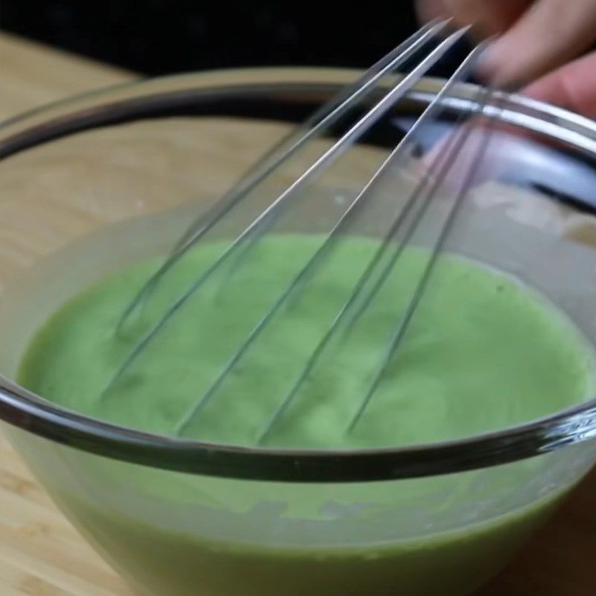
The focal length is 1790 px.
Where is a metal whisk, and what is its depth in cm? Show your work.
Pixel: (278, 205)
Edge pixels: (176, 432), (474, 48)
Size in the image = √((474 - 176)² + (432 - 48)²) = 486 px
Physical size ≈ 13.0 cm
Distance = focal length × physical size / size in the image = 1790 × 13.0 / 486 = 47.9 cm
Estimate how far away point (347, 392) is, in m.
0.425
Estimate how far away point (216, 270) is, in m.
0.492
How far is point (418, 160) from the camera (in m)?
0.524
